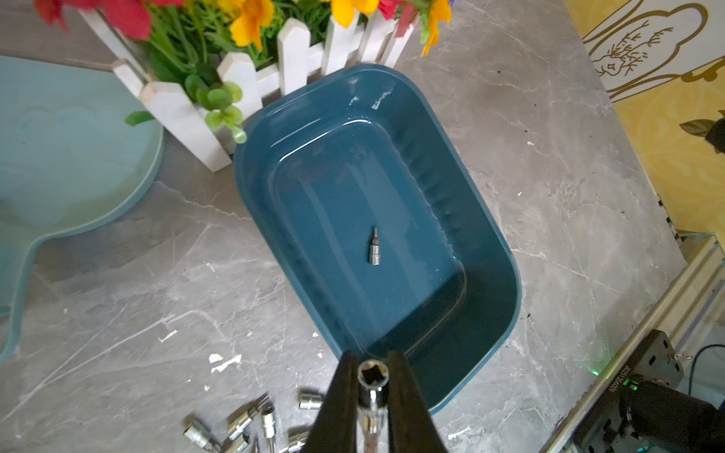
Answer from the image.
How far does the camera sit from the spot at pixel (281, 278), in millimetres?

240 mm.

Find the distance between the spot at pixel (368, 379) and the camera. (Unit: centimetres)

8.3 cm.

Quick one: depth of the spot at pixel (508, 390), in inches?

11.5 in.

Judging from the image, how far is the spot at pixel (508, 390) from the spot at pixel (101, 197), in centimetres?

42.4 cm.

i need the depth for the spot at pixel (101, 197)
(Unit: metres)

0.207 m.

